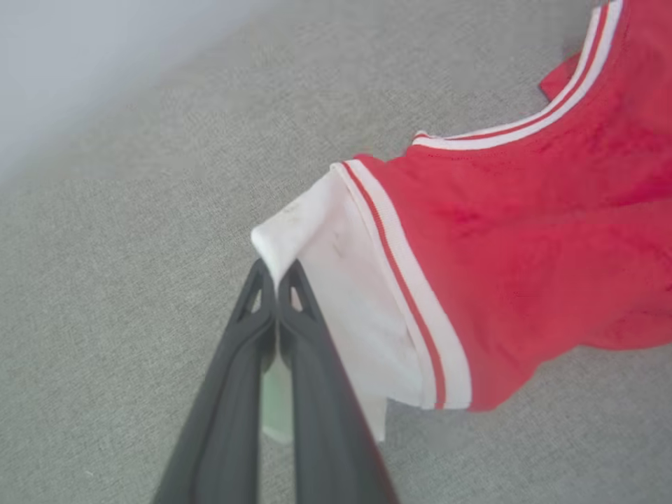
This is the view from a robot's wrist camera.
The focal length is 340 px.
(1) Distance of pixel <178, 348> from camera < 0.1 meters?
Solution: Nope
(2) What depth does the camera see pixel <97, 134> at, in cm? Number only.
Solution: 28.6
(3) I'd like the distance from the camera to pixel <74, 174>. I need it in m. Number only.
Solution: 0.272
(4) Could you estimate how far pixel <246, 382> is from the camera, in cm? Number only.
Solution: 6.5
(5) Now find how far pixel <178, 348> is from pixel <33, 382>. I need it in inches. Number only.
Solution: 4.6
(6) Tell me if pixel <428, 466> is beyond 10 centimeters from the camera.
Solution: Yep
